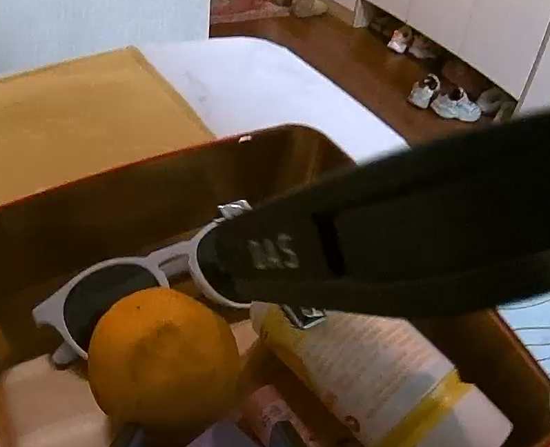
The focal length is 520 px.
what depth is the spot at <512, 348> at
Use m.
roughly 0.171m
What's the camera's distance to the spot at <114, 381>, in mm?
roughly 153mm
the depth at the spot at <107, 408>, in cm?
roughly 15.7cm
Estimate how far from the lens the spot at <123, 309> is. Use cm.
roughly 16.2cm
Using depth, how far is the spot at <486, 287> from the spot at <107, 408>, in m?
roughly 0.138m
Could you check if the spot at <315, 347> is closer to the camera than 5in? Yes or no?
no
